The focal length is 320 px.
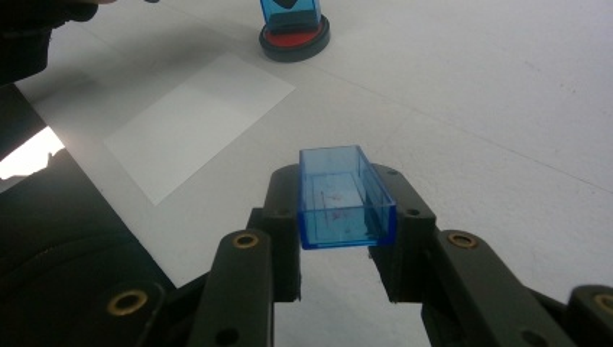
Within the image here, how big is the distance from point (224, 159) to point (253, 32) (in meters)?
0.169

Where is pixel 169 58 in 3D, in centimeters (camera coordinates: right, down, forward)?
(-14.6, -12.3, 33.6)

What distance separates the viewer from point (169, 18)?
0.388 meters

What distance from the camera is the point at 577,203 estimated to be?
175mm

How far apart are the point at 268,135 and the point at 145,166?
0.103 m

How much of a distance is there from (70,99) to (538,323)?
410 mm

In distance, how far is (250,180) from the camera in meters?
0.226

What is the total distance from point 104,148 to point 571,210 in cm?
34.3

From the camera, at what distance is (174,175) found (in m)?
0.242

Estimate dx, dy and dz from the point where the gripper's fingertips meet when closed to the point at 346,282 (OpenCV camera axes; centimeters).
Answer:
(1.4, 5.4, 6.2)

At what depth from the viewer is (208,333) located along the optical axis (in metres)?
0.048

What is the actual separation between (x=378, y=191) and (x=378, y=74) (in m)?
0.202

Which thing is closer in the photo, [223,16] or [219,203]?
[219,203]

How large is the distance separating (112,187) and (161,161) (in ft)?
0.139

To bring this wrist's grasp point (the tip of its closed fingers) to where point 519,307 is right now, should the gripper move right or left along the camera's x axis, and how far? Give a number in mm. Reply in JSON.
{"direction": "right", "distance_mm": 27}

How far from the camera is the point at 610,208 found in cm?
17.0

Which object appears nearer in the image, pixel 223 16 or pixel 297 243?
pixel 297 243

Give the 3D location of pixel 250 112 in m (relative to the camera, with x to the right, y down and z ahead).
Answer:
(-0.047, -0.052, 0.266)

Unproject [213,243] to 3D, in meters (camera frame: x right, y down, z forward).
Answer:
(-0.060, 0.046, 0.204)

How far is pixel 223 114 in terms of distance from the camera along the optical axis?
270mm

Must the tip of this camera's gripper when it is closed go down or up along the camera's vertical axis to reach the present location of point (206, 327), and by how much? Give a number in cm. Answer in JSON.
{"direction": "down", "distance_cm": 1.8}

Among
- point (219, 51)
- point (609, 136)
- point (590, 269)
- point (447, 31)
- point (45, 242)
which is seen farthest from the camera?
point (219, 51)

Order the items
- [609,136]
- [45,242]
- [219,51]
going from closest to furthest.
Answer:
[609,136]
[45,242]
[219,51]

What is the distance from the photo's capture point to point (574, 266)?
0.157 meters

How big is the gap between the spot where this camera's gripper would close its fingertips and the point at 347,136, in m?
0.126

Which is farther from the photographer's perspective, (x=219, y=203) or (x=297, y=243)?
(x=219, y=203)

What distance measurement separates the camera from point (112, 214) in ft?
0.759
